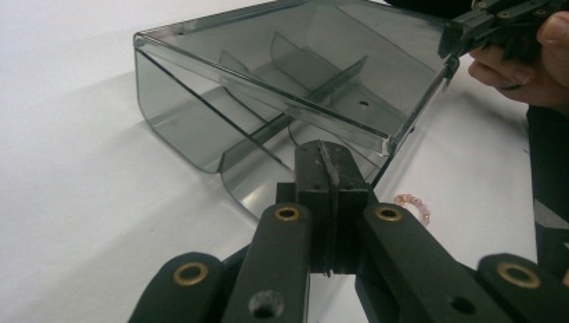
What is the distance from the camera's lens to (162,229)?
0.132 meters

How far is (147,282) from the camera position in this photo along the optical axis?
11.6 cm

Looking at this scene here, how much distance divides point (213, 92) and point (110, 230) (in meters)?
0.108

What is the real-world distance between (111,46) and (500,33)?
280 mm

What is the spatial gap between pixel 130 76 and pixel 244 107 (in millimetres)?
71

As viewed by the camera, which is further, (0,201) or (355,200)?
(0,201)

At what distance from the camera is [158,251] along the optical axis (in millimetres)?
125

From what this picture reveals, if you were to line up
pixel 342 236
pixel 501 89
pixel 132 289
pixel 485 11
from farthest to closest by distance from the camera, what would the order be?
pixel 501 89
pixel 485 11
pixel 132 289
pixel 342 236

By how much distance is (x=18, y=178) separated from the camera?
126mm

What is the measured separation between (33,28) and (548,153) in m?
0.458

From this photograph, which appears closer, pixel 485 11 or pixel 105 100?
pixel 105 100

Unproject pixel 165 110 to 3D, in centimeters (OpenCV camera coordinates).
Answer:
(-5.9, -2.5, 14.9)

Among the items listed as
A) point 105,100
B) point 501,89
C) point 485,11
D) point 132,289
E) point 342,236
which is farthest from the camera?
point 501,89

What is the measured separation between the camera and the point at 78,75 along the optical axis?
17.2 cm

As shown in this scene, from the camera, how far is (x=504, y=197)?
0.236 meters

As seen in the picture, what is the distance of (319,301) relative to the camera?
134 millimetres

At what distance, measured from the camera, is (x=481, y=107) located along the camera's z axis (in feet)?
1.102

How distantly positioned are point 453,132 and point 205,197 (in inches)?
9.38

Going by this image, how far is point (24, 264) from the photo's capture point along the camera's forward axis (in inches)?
4.23

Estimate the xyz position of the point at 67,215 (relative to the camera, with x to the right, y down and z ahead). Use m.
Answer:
(-0.089, 0.022, 0.123)

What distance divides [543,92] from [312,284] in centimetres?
30.7

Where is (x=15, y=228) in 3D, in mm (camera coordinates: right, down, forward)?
(-101, 25, 114)

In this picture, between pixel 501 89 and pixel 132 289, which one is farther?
pixel 501 89
